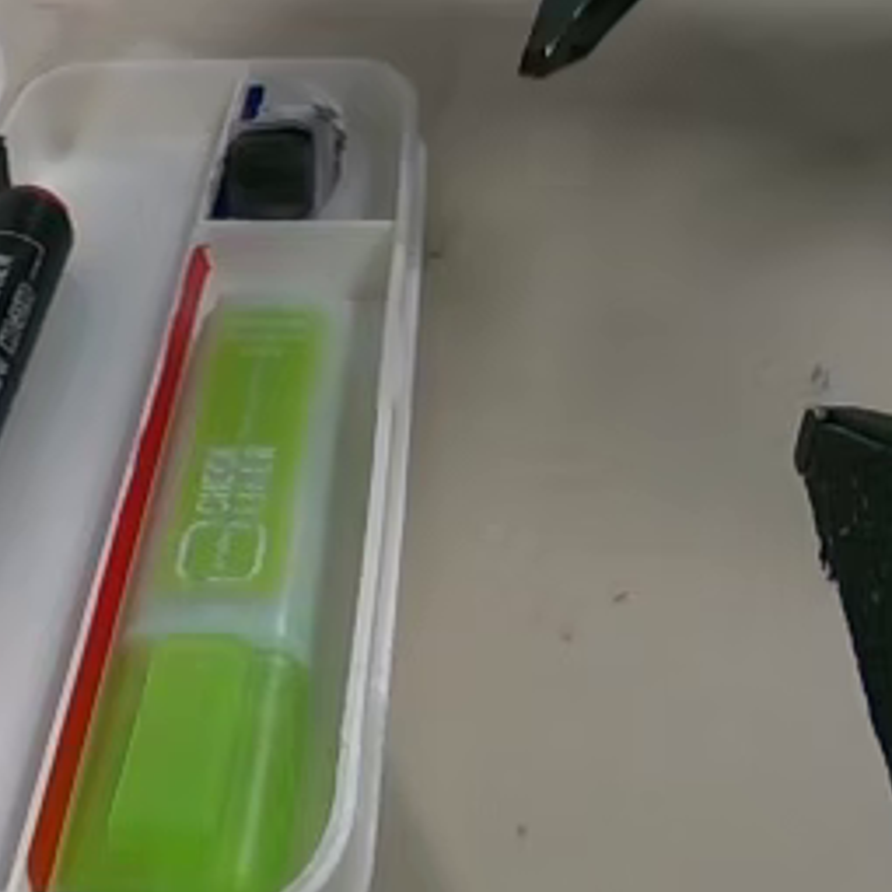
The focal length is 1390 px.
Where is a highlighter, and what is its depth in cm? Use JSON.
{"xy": [194, 771], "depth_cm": 17.3}
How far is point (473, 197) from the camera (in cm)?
28.4
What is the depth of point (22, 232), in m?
0.254
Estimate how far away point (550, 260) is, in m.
0.267
